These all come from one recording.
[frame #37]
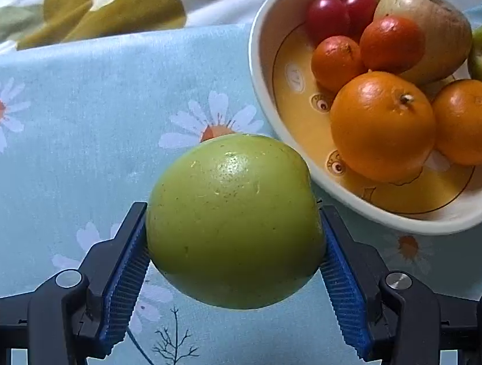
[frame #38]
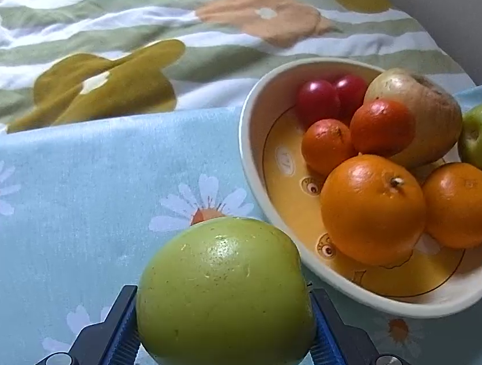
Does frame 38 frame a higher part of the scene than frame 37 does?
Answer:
Yes
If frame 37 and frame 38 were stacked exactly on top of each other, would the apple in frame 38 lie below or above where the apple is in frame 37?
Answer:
Below
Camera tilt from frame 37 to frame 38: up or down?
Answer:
Up
